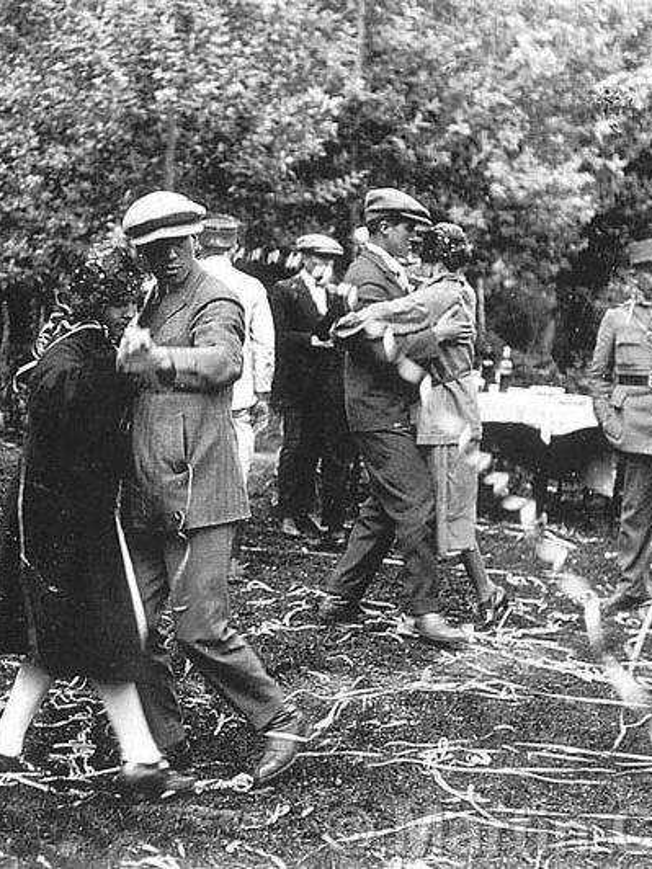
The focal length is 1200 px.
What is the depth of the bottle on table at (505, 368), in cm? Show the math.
Edge pixels: (506, 345), (501, 390)
Physical span ≈ 27.9 cm
Span in pixels = √((506 - 501)² + (390 - 345)²) = 45 px
Distance = focal length × physical span / span in pixels = 1200 × 27.9 / 45 = 744.0 cm
